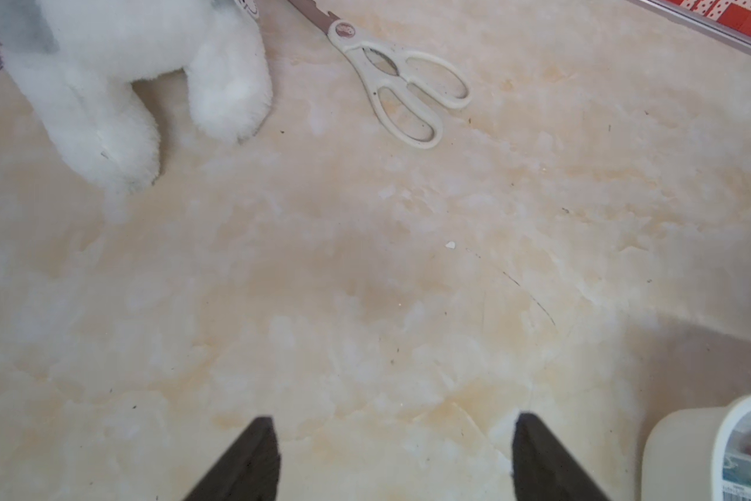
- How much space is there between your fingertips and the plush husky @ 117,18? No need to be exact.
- 200 mm
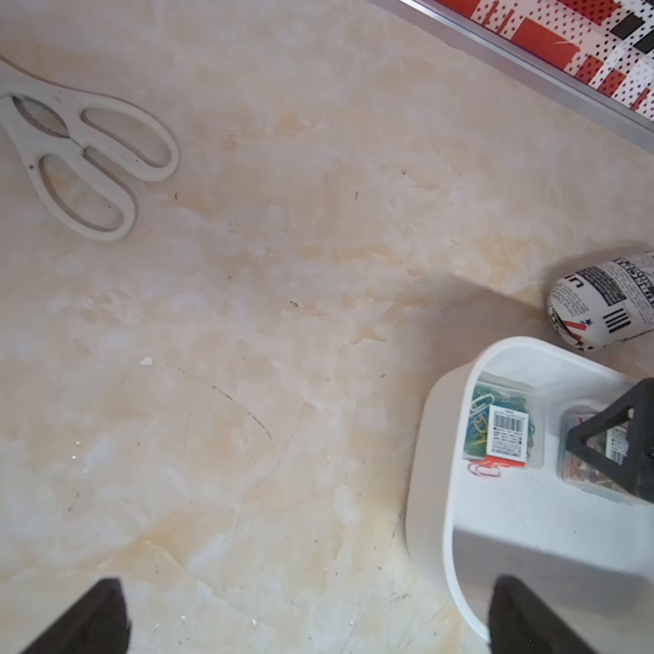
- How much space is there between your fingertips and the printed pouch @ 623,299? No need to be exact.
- 363 mm
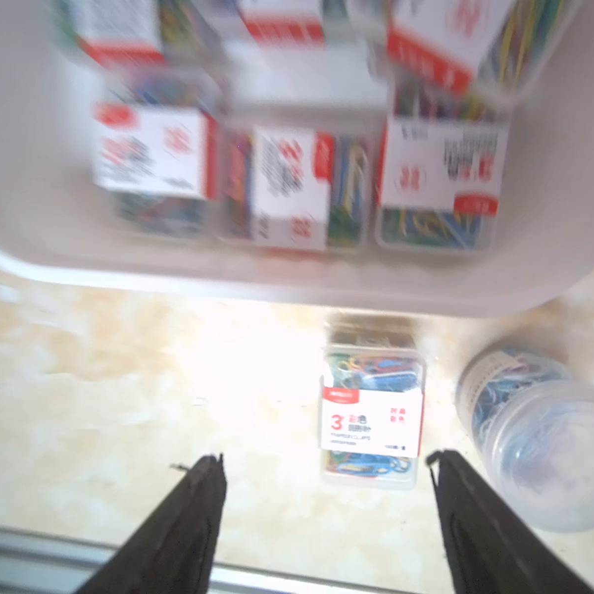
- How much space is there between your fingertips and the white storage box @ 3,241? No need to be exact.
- 142 mm
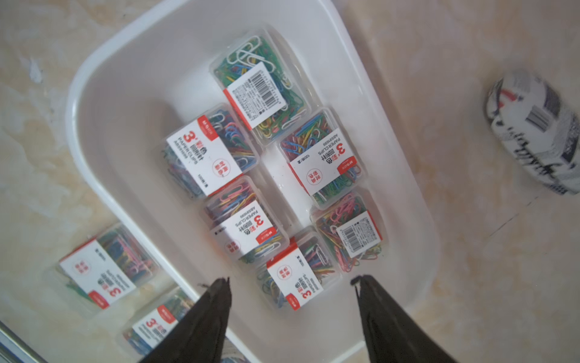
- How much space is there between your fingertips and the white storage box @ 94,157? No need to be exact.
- 132 mm
